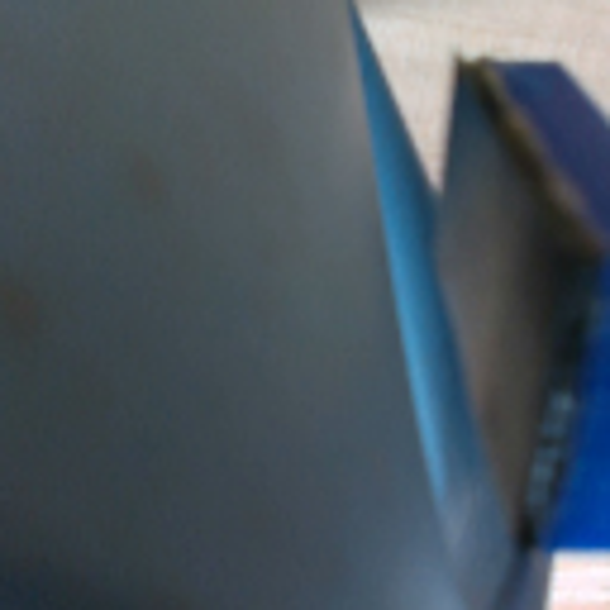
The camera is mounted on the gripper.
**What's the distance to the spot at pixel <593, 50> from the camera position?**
It's about 4.9 inches away.

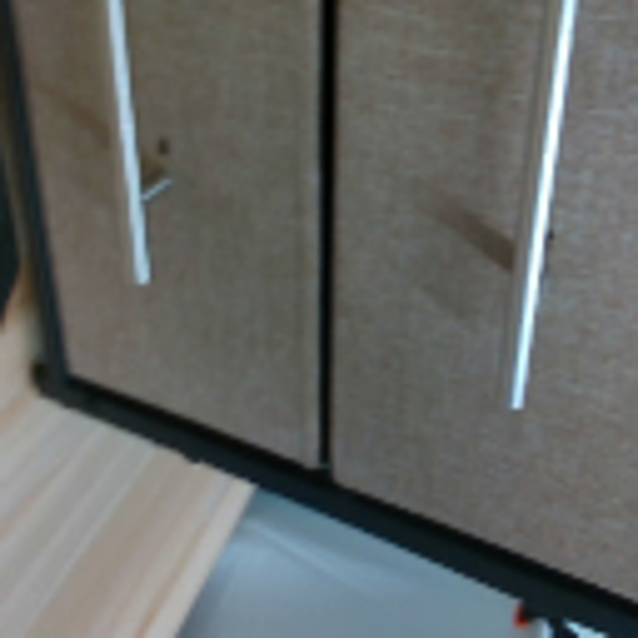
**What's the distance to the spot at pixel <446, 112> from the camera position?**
It's about 12.2 inches away.

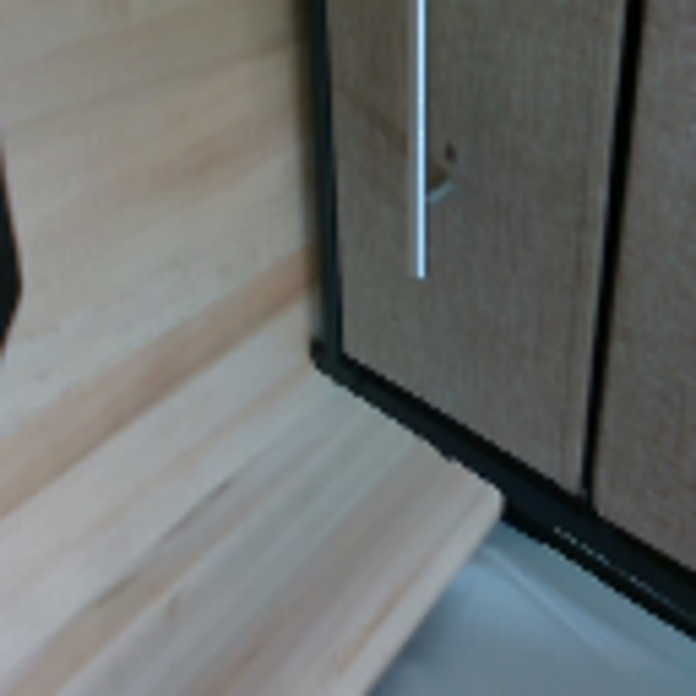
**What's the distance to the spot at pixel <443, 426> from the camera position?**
It's about 19.1 inches away.

